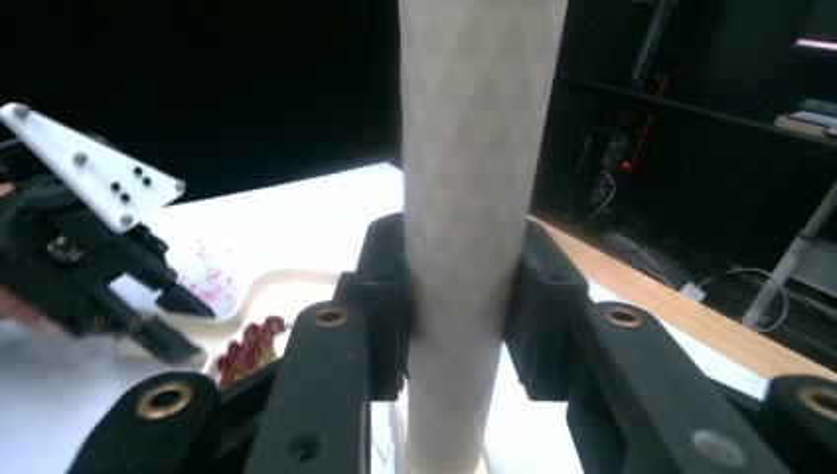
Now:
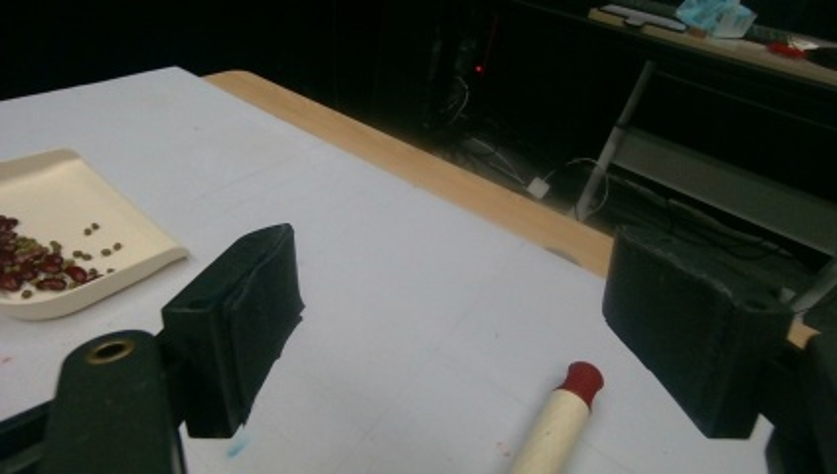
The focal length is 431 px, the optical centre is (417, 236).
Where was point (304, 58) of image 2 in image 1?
hidden
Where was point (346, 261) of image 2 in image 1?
hidden
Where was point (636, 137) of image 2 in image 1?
[824, 250]
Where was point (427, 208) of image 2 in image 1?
hidden
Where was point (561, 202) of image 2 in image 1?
[720, 314]
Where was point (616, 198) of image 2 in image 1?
[793, 317]
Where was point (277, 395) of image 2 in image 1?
out of view
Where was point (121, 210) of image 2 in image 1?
hidden
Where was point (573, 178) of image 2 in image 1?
[732, 287]
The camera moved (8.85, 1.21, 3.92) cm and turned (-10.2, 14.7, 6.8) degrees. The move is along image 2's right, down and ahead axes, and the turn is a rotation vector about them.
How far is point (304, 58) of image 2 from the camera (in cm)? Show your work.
Match in image 1: hidden, so can't triangulate
Estimated depth: about 155.9 cm
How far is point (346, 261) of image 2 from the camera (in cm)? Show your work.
Match in image 1: hidden, so can't triangulate
Estimated depth: about 33.1 cm
